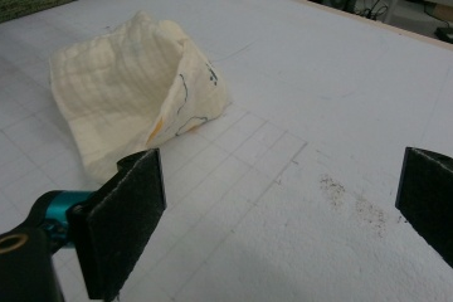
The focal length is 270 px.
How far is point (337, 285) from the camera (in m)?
0.148
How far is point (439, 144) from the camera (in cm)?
22.5
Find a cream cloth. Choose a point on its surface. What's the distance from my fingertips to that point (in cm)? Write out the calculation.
Where the fingertips would meet: at (272, 171), depth: about 11.2 cm
Cream cloth: at (139, 86), depth: about 20.2 cm
Forward = object depth - fingertip depth = 20.2 - 11.2 = 9.0 cm
Right of the fingertips: about -9.2 cm
Down from the fingertips: about -5.7 cm
Total distance = sqrt(forward^2 + right^2 + down^2) = sqrt(9.0^2 + (-9.2)^2 + (-5.7)^2) = 14.1 cm
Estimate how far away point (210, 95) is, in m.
0.213
